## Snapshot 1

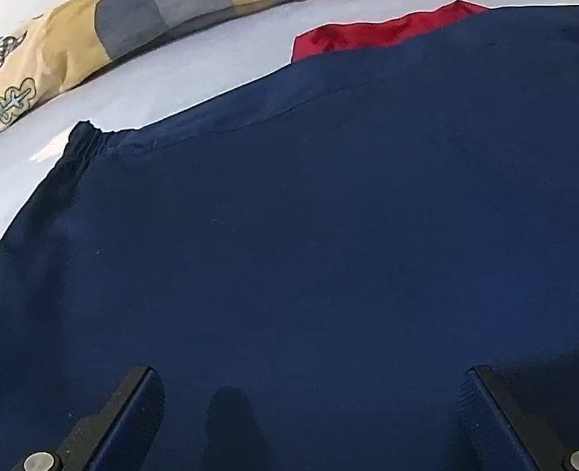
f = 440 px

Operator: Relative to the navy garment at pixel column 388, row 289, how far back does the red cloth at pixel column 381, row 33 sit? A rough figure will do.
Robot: 183 mm
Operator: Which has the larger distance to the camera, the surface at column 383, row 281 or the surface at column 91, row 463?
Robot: The surface at column 383, row 281
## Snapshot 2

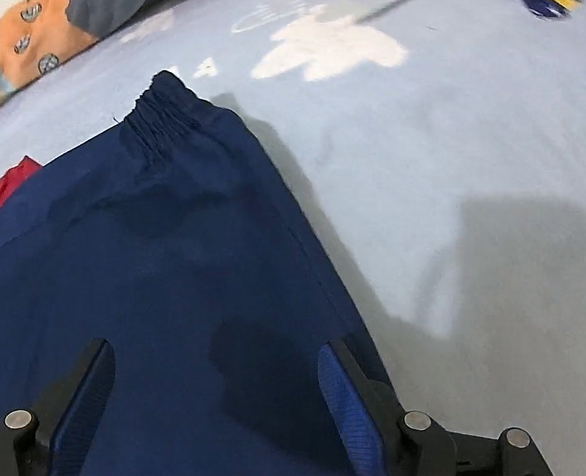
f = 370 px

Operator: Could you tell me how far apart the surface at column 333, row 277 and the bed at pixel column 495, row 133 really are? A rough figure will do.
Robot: 143 mm
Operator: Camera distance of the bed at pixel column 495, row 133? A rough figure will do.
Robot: 201 mm
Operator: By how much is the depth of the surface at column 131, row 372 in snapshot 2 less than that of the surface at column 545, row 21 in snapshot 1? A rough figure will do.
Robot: 96 mm
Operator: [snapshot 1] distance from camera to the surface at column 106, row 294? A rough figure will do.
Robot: 189 mm
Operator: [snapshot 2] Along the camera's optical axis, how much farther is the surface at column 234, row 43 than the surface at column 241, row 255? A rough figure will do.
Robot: 154 mm
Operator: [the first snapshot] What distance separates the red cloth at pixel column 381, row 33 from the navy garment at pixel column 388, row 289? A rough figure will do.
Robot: 263 mm
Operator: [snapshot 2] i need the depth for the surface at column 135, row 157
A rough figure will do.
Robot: 241 mm
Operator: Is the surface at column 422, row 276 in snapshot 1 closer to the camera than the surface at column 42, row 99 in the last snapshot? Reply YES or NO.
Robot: YES
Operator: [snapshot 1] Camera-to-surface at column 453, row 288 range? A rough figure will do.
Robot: 136 mm
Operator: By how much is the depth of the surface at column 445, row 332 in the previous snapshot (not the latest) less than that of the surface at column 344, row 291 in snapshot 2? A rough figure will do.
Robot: 29 mm
